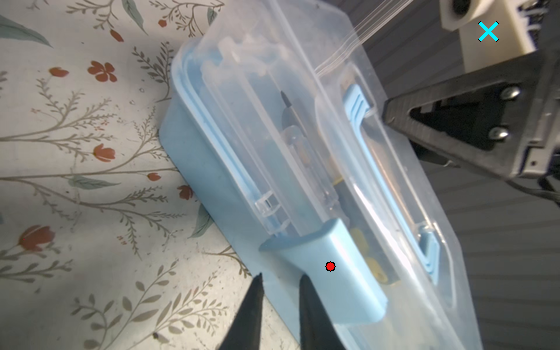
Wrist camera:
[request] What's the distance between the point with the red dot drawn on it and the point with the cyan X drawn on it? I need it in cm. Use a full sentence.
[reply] Measured in 3D, the distance from the point with the red dot drawn on it to the point with the cyan X drawn on it is 20.2 cm.
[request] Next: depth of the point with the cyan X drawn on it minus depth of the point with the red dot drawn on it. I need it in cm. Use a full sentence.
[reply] The range offset of the point with the cyan X drawn on it beyond the point with the red dot drawn on it is 6.6 cm.
